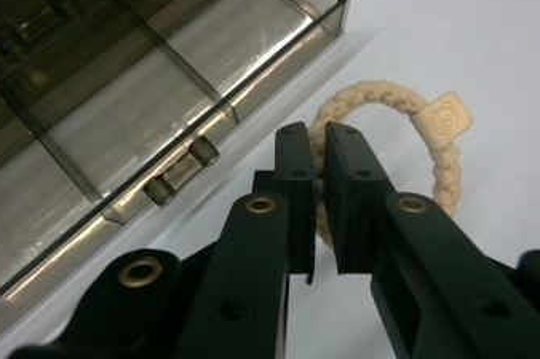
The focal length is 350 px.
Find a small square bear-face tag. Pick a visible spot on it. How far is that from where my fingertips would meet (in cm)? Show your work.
Where the fingertips would meet: pixel (321, 173), depth ~ 11.2 cm
Small square bear-face tag: pixel (441, 122), depth ~ 10.5 cm
Forward = object depth - fingertip depth = 10.5 - 11.2 = -0.7 cm
Right of the fingertips ~ 3.6 cm
Down from the fingertips ~ -1.6 cm
Total distance = sqrt(forward**2 + right**2 + down**2) = sqrt((-0.7)**2 + 3.6**2 + (-1.6)**2) = 4.0 cm
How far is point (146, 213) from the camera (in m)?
0.164
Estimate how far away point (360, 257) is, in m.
0.083
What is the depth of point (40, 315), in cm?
15.1
